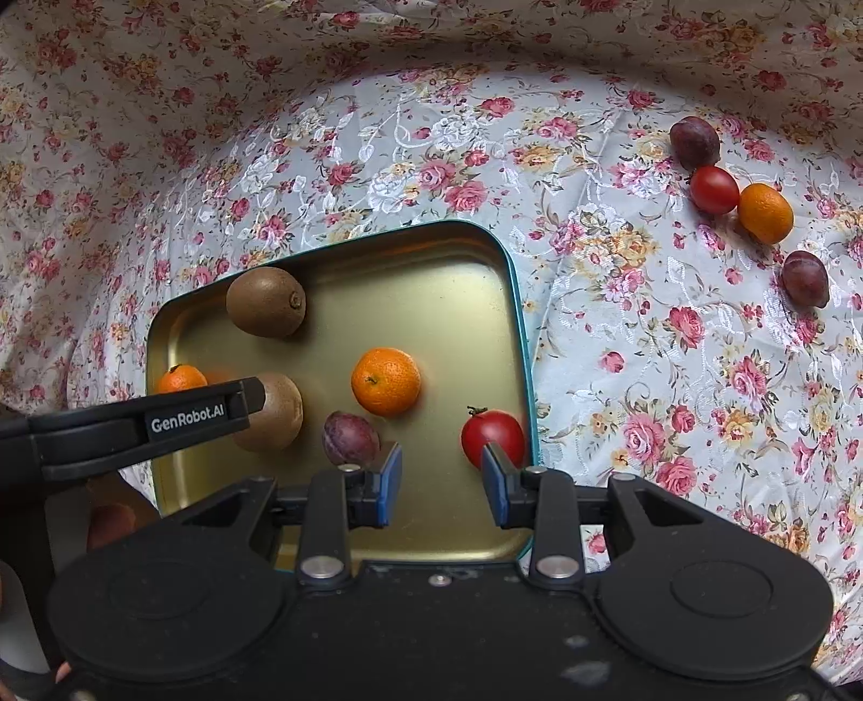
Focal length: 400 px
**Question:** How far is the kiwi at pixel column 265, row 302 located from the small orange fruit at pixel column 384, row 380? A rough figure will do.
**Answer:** 98 mm

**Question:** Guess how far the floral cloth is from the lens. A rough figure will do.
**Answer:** 373 mm

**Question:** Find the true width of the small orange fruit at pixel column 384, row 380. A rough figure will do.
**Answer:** 41 mm

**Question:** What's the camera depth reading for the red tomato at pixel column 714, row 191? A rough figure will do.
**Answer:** 205 mm

